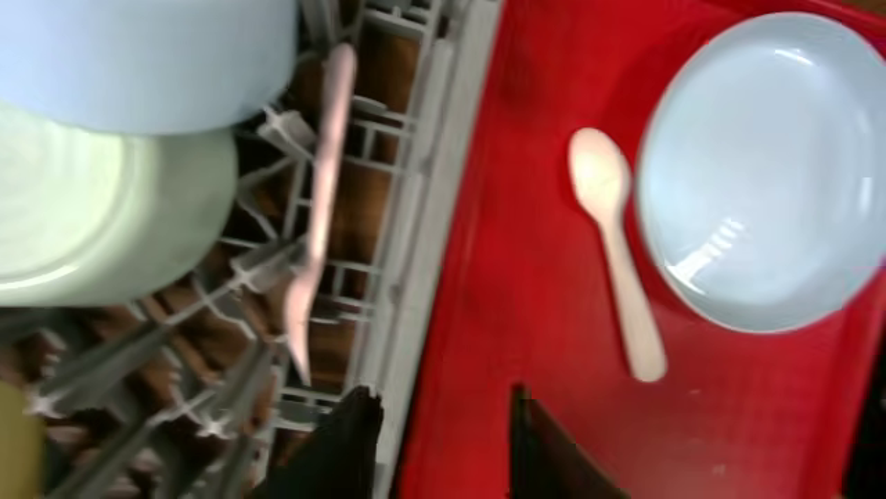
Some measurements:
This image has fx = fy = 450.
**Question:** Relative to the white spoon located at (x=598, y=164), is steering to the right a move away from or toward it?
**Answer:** toward

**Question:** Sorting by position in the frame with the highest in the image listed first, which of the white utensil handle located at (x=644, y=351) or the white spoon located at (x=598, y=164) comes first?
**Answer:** the white spoon

